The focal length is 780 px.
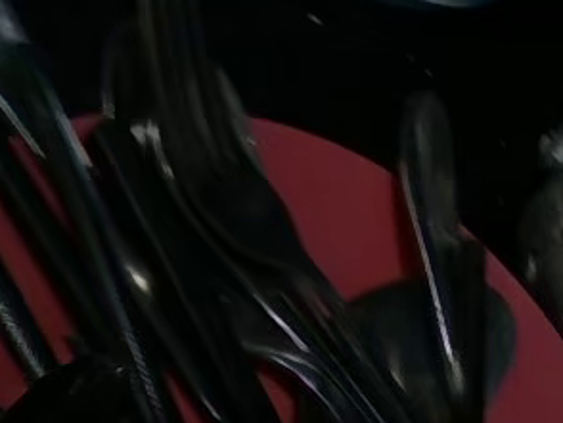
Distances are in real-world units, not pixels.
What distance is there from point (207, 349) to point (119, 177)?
3.5 centimetres

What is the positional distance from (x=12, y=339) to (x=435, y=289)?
96 mm

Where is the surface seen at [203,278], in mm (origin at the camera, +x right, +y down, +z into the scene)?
(-14, 12, 141)

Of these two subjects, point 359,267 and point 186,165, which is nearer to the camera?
point 186,165

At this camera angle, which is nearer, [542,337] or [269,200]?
[269,200]

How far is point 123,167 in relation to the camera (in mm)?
141

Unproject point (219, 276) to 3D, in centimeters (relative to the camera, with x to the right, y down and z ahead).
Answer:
(-1.2, 1.2, 14.3)

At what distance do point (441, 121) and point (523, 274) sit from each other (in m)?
0.065

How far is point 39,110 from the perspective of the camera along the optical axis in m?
0.137

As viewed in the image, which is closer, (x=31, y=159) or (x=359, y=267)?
(x=31, y=159)

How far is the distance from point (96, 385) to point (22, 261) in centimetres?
3.8

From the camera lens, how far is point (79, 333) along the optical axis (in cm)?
12.8

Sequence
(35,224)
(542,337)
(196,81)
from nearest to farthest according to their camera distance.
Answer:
(35,224) → (196,81) → (542,337)

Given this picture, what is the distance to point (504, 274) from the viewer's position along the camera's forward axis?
21.4 centimetres

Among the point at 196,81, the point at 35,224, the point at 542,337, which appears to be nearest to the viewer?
the point at 35,224

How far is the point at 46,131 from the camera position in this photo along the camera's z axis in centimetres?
13.6

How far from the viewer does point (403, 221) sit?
0.187 meters

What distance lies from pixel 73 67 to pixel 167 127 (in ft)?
0.111

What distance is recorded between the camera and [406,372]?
16.2 centimetres

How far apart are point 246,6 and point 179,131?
0.088 m

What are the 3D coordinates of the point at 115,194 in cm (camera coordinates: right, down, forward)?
(-3.0, -0.3, 13.8)

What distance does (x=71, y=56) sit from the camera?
0.575 feet

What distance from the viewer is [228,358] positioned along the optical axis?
134 mm
